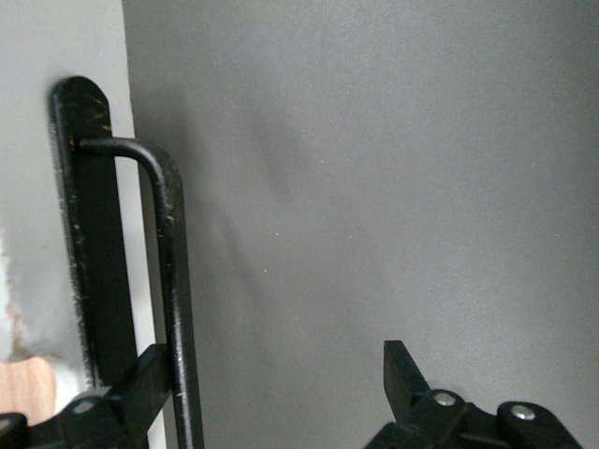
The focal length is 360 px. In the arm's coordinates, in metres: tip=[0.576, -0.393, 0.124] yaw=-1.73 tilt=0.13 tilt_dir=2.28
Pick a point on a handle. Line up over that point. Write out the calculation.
Handle: at (173, 281)
Going straight down, the gripper lands at: (303, 274)
Offset right in the image ≈ -0.033 m
Offset up in the image ≈ 0.049 m
Image right, in the arm's axes = (cos(yaw), sin(yaw)) = (cos(-1.73), sin(-1.73)) = (-0.159, -0.987)
Image up, in the arm's axes = (-sin(yaw), cos(yaw)) = (0.987, -0.159)
Move = offset right × image right + offset up × image up = -0.033 × (-0.159, -0.987) + 0.049 × (0.987, -0.159) = (0.054, 0.025) m
Goal = tip + move = (0.576, -0.393) + (0.054, 0.025) = (0.630, -0.368) m
Distance to move = √(0.054² + 0.025²) = 0.060 m
Lined up to begin with (within 0.02 m)? 0.060 ≥ 0.02, so no
